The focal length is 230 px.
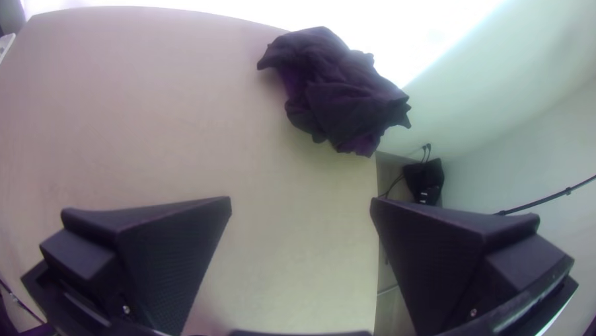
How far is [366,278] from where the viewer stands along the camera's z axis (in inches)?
14.32

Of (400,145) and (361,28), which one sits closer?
(361,28)

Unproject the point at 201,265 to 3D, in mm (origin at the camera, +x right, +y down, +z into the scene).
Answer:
(-39, 40, 79)

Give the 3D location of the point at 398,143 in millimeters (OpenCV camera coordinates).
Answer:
(607, -141, 1279)

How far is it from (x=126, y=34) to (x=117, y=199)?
360 millimetres

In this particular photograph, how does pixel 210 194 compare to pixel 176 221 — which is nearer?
pixel 176 221

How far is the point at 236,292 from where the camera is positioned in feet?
0.958

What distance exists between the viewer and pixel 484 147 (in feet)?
3.930

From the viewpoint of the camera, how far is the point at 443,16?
457 mm

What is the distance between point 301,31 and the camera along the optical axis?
0.401 m

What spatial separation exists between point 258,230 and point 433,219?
0.299 m

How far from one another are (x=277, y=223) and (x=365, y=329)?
26.7 centimetres

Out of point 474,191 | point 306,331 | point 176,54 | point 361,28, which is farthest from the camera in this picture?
point 474,191

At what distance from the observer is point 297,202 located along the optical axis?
1.197 ft

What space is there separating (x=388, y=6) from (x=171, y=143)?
630 millimetres

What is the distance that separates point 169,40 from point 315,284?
0.541m

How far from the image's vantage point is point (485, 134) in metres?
1.056

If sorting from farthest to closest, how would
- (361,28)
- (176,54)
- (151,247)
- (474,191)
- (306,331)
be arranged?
1. (474,191)
2. (361,28)
3. (176,54)
4. (306,331)
5. (151,247)

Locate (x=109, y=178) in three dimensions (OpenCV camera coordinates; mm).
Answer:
(-296, 27, 265)

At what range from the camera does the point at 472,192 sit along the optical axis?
126.9 centimetres

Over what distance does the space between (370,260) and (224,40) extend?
524 mm

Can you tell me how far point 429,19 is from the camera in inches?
19.03
